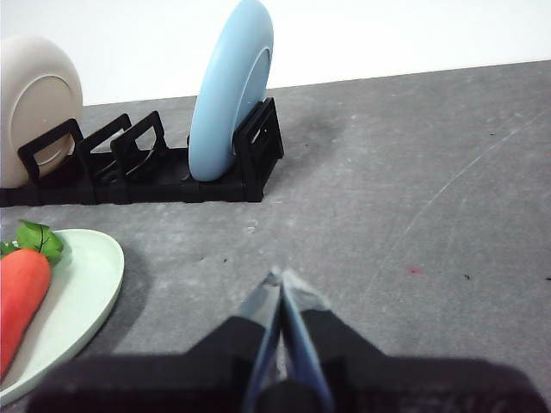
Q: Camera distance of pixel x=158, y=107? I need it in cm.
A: That's 78.7 cm.
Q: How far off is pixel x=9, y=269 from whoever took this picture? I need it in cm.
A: Depth: 31.4 cm.
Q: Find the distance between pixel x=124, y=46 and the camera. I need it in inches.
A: Maybe 31.5 in.
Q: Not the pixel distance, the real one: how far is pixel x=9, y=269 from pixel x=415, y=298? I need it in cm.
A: Around 31.7 cm, point to point.
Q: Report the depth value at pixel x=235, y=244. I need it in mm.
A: The camera is 363 mm from pixel x=235, y=244.
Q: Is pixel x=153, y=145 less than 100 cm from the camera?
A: yes
